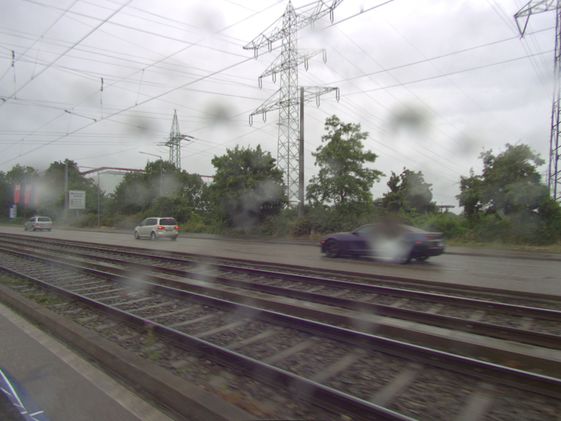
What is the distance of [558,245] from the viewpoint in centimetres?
1771

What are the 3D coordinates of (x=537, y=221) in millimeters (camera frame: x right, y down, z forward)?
(14241, 590, 19228)

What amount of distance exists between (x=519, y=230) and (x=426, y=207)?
16.5 m

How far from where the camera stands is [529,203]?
17771mm

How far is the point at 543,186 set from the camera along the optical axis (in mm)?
17528

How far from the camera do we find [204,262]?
40.9 feet

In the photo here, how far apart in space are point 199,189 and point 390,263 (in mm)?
47698

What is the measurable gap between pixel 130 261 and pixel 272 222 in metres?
15.9

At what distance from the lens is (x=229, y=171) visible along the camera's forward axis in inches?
1173

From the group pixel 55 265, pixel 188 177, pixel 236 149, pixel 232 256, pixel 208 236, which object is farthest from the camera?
pixel 188 177

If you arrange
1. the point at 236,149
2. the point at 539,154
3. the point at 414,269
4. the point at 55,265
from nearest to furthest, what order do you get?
1. the point at 414,269
2. the point at 55,265
3. the point at 539,154
4. the point at 236,149

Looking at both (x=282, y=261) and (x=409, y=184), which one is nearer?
(x=282, y=261)

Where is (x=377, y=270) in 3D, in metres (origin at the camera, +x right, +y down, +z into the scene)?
(2.94, 1.76, 10.55)

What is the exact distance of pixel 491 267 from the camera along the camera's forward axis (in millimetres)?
11259

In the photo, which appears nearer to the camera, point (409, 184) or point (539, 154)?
point (539, 154)

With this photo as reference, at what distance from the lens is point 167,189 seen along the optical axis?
5454 cm

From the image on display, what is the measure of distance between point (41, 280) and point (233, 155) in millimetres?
22035

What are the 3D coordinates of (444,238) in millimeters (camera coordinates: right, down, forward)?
(5087, 838, 10790)

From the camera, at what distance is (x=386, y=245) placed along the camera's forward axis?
1209 cm

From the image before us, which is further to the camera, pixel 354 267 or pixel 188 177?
pixel 188 177

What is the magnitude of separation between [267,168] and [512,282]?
77.6ft

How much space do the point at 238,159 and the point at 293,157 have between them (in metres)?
21.0

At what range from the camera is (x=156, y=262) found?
43.8 ft
